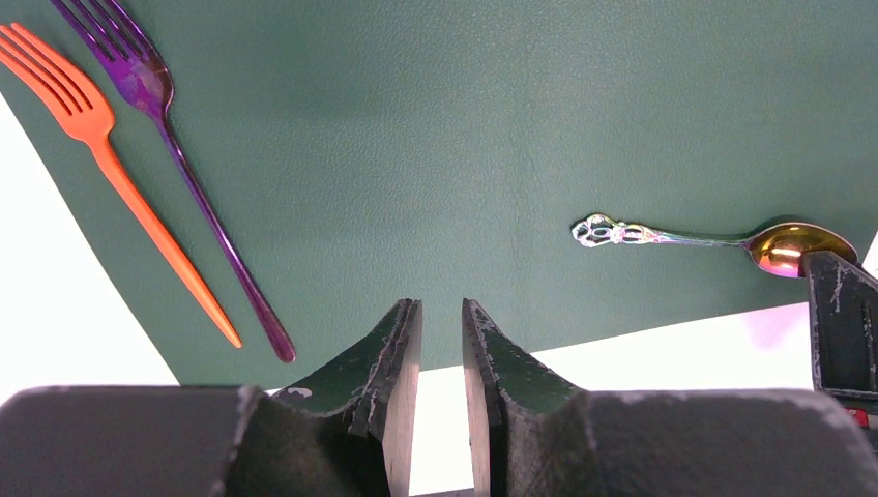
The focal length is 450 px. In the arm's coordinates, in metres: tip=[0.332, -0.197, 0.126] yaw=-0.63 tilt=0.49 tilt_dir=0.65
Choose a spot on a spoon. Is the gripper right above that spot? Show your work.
Spoon: pixel (776, 245)
Going straight down, the gripper lands at: (422, 241)
Offset right in the picture ≈ 0.179 m
Offset up in the picture ≈ -0.010 m
Picture right, in the arm's axes = (cos(yaw), sin(yaw)) = (cos(-0.63), sin(-0.63)) = (0.808, -0.589)
Picture up, in the arm's axes = (-sin(yaw), cos(yaw)) = (0.589, 0.808)
Move = offset right · picture right + offset up · picture up = 0.179 · (0.808, -0.589) + (-0.010) · (0.589, 0.808) = (0.139, -0.114) m
Target = tip + move = (0.332, -0.197) + (0.139, -0.114) = (0.471, -0.311) m
Distance to move = √(0.139² + (-0.114)²) = 0.180 m
Lined up (within 0.02 m)? 0.180 ≥ 0.02, so no
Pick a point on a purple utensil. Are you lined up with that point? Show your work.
Purple utensil: pixel (114, 38)
Going straight down, the gripper lands at: (422, 241)
Offset right in the picture ≈ -0.100 m
Offset up in the picture ≈ 0.083 m
Picture right, in the arm's axes = (cos(yaw), sin(yaw)) = (cos(-0.63), sin(-0.63)) = (0.808, -0.589)
Picture up, in the arm's axes = (-sin(yaw), cos(yaw)) = (0.589, 0.808)
Move = offset right · picture right + offset up · picture up = -0.100 · (0.808, -0.589) + 0.083 · (0.589, 0.808) = (-0.032, 0.126) m
Target = tip + move = (0.332, -0.197) + (-0.032, 0.126) = (0.300, -0.071) m
Distance to move = √((-0.032)² + 0.126²) = 0.130 m
Lined up (within 0.02 m)? 0.130 ≥ 0.02, so no
